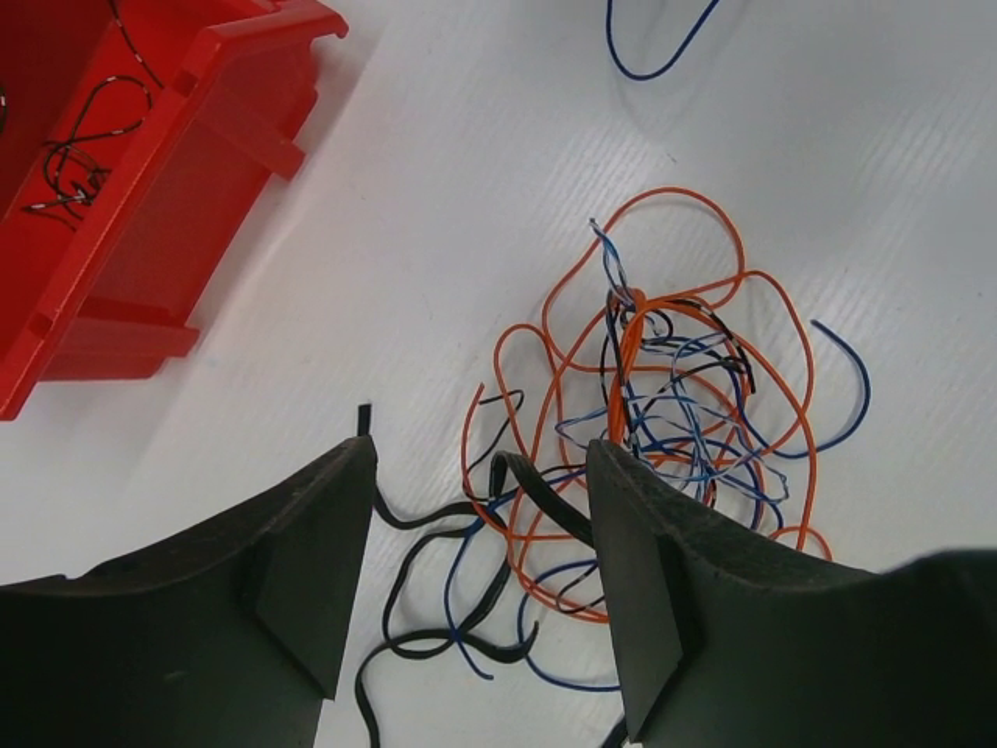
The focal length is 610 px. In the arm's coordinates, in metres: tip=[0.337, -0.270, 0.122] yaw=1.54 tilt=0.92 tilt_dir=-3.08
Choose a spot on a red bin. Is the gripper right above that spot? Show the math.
Red bin: at (102, 289)
Where the gripper would land: (520, 426)
Offset right in the picture ≈ -0.137 m
Offset up in the picture ≈ 0.051 m
Picture right, in the arm's axes = (cos(yaw), sin(yaw)) = (cos(1.54), sin(1.54)) = (0.031, 1.000)
Picture up, in the arm's axes = (-sin(yaw), cos(yaw)) = (-1.000, 0.031)
Move = offset right · picture right + offset up · picture up = -0.137 · (0.031, 1.000) + 0.051 · (-1.000, 0.031) = (-0.055, -0.135) m
New position = tip + move = (0.337, -0.270) + (-0.055, -0.135) = (0.282, -0.405) m
Distance to move = √((-0.055)² + (-0.135)²) = 0.146 m
Lined up (within 0.02 m)? 0.146 ≥ 0.02, so no
